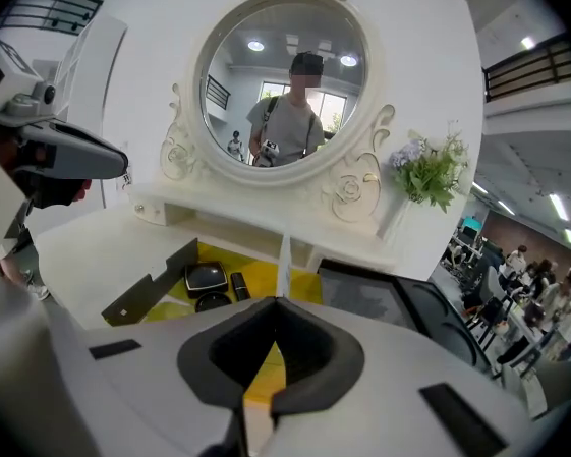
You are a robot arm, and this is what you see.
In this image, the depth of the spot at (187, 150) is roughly 372 mm.
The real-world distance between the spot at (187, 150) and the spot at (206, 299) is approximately 418 mm.
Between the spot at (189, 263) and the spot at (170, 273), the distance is 48 mm.
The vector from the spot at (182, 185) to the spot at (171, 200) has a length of 139 mm.
